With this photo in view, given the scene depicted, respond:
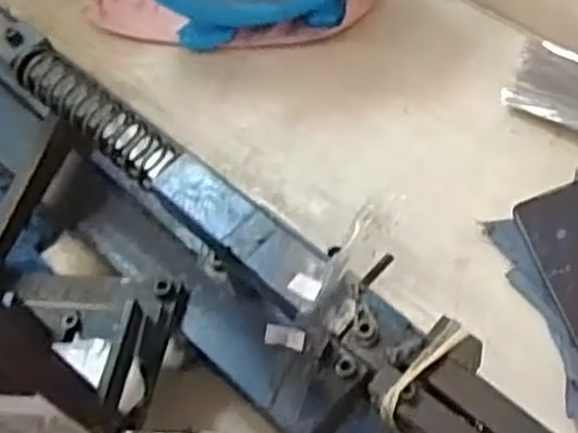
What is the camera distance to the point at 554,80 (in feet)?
1.922

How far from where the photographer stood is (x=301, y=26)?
0.718 metres

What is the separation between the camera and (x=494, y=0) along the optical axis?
67.2 cm

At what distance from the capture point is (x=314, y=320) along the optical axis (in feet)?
1.255

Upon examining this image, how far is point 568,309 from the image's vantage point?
20.02 inches

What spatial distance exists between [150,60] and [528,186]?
37.9 centimetres

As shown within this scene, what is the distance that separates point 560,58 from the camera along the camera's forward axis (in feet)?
1.915

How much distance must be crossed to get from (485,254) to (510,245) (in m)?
0.021

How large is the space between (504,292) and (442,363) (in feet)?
0.670

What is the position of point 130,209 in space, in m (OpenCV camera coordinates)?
(-0.114, -0.008, 0.588)

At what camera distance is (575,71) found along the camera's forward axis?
22.77 inches

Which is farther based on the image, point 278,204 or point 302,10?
point 302,10

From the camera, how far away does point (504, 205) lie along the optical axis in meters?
0.579

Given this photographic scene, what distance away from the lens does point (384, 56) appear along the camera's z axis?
0.685 m

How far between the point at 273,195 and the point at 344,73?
0.490 ft

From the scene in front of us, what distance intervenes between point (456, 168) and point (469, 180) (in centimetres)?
1.7

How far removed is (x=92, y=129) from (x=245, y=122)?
20.9cm

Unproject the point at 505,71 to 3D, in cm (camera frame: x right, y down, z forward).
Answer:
(19.7, -13.3, 64.1)

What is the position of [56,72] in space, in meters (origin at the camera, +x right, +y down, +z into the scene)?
(-0.146, -0.096, 0.507)
